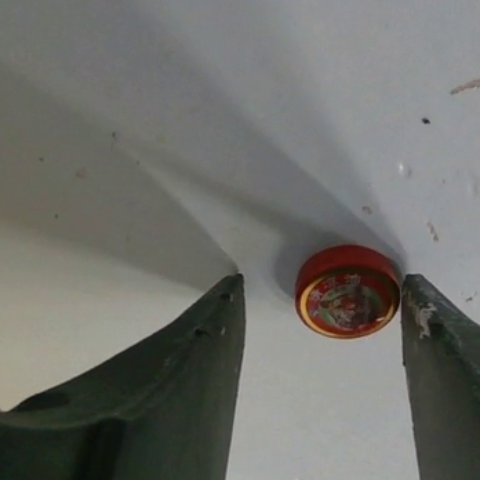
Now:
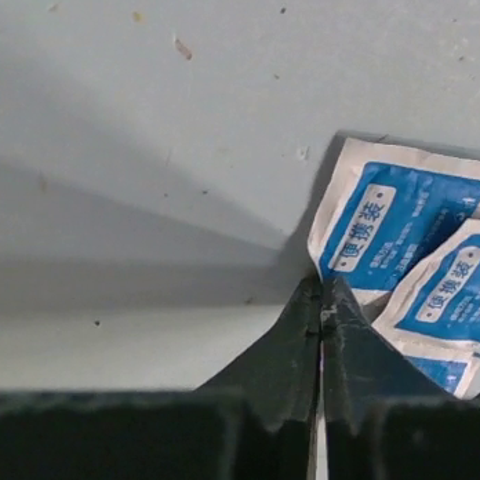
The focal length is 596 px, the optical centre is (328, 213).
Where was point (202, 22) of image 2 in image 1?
out of view
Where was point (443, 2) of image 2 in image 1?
out of view
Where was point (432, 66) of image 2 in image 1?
out of view
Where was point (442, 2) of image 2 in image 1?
out of view
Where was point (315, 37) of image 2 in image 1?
out of view
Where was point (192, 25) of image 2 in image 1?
out of view
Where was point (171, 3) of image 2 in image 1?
out of view
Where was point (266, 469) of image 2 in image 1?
on the gripper
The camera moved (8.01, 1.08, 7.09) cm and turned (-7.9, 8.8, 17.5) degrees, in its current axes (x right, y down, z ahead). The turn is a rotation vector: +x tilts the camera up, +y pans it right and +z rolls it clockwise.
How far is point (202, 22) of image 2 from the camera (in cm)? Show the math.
Match in image 1: out of view, so can't triangulate
Estimated depth: about 9.9 cm
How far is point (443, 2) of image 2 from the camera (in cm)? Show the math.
Match in image 1: out of view, so can't triangulate
Estimated depth: about 11.3 cm
